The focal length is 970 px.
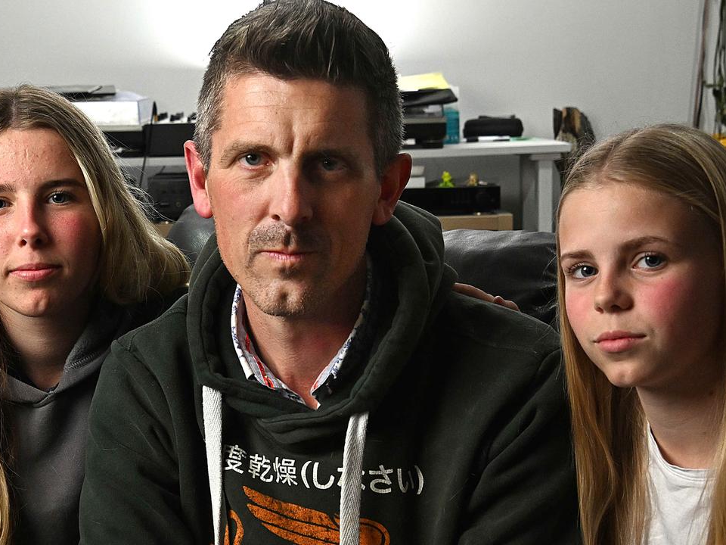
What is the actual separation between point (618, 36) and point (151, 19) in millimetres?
1812

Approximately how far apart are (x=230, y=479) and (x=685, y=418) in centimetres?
56

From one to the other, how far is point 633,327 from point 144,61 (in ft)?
9.91

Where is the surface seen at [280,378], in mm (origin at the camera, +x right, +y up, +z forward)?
(-108, -138, 1259)

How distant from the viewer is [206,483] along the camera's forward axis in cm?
126

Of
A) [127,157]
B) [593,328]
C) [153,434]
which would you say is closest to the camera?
[593,328]

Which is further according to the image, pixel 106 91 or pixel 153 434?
pixel 106 91

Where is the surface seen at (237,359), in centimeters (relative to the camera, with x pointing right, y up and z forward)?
(-16, -11, 125)

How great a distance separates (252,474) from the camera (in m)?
1.22

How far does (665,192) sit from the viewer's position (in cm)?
106

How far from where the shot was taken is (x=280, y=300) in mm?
1121

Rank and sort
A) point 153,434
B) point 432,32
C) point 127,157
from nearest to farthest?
point 153,434 → point 127,157 → point 432,32

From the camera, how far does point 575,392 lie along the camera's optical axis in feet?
3.80

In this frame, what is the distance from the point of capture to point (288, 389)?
1.23 metres

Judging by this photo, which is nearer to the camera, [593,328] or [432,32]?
[593,328]

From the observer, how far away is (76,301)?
154cm

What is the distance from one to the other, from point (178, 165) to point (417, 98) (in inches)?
33.9

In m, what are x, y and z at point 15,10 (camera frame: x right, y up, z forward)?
(-1.31, 0.99, 3.62)

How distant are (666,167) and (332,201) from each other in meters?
0.37

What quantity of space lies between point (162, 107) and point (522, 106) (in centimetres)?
141

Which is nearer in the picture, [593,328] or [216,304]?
[593,328]

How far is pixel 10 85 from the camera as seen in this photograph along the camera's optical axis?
3723mm

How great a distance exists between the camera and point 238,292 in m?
1.31
